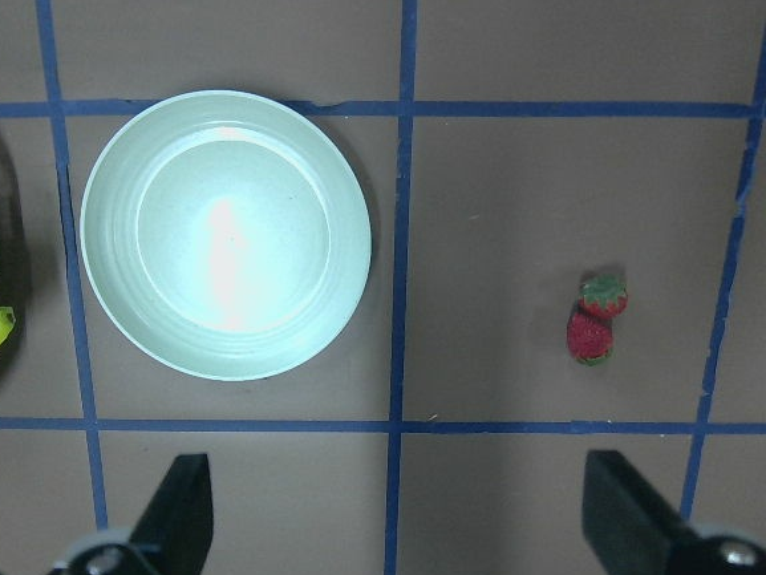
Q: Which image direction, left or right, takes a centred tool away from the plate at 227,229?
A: right
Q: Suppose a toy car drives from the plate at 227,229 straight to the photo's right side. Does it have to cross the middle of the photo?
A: yes
